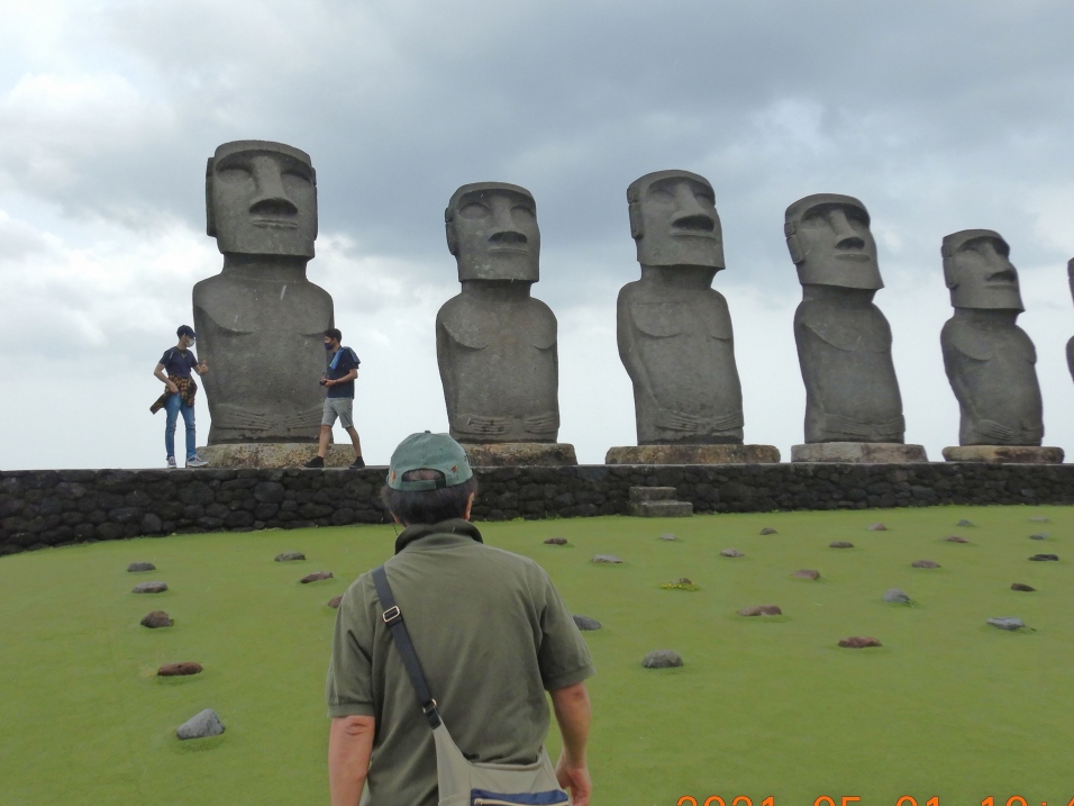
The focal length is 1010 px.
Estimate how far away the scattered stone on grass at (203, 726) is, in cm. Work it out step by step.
Endpoints: (175, 733), (224, 725)
Actual span: about 18.3 cm
Apparent span = sqrt((224 - 175)^2 + (733 - 725)^2) = 50 px
Depth = focal length * actual span / apparent span = 1010 * 18.3 / 50 = 369.7 cm
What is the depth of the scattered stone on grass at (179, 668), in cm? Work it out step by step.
Endpoints: (156, 670), (202, 667)
Actual span: about 20.3 cm
Apparent span = sqrt((202 - 156)^2 + (670 - 667)^2) = 46 px
Depth = focal length * actual span / apparent span = 1010 * 20.3 / 46 = 445.7 cm
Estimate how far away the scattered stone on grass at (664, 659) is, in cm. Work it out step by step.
Endpoints: (641, 662), (682, 659)
Actual span: about 18.6 cm
Apparent span = sqrt((682 - 641)^2 + (662 - 659)^2) = 41 px
Depth = focal length * actual span / apparent span = 1010 * 18.6 / 41 = 458.2 cm
